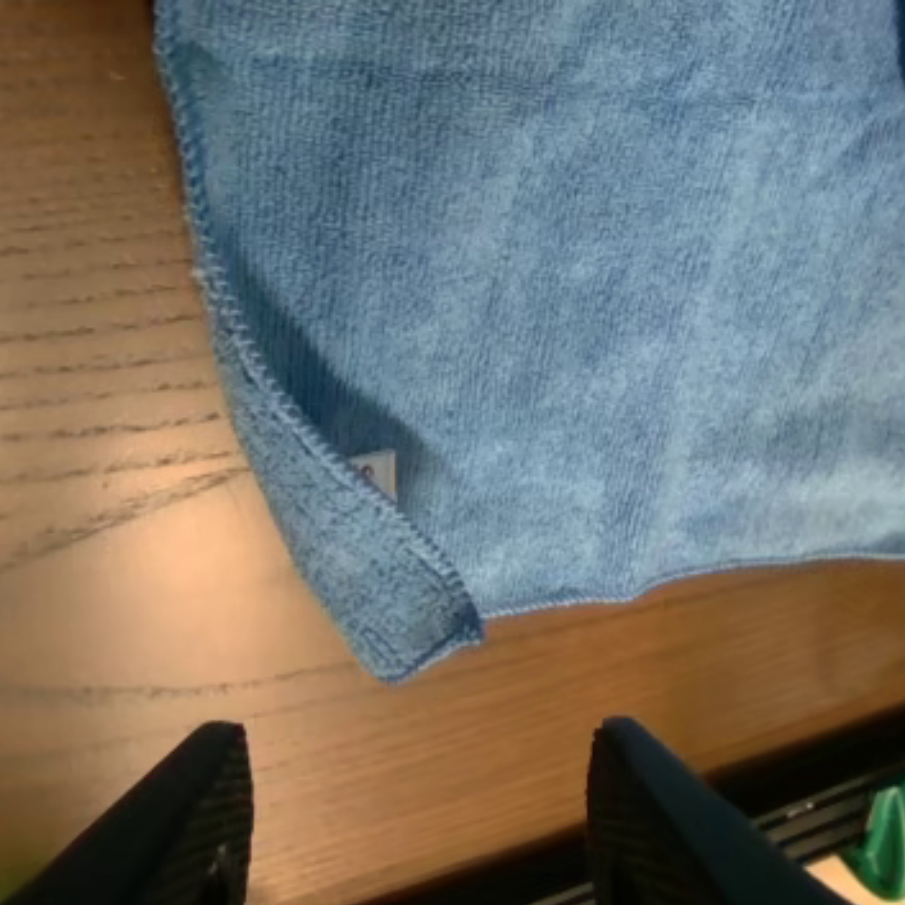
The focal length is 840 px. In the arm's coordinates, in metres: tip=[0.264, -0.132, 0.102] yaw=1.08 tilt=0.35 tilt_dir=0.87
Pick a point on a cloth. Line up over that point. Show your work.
Cloth: pixel (685, 265)
Where the gripper would land: (247, 411)
Offset right in the image ≈ 0.115 m
Offset up in the image ≈ 0.015 m
Image right, in the arm's axes = (cos(yaw), sin(yaw)) = (cos(1.08), sin(1.08)) = (0.471, 0.882)
Image up, in the arm's axes = (-sin(yaw), cos(yaw)) = (-0.882, 0.471)
Move = offset right × image right + offset up × image up = 0.115 × (0.471, 0.882) + 0.015 × (-0.882, 0.471) = (0.041, 0.108) m
Target = tip + move = (0.264, -0.132) + (0.041, 0.108) = (0.305, -0.024) m
Distance to move = √(0.041² + 0.108²) = 0.116 m
Lined up before moving (within 0.02 m)? 0.116 ≥ 0.02, so no
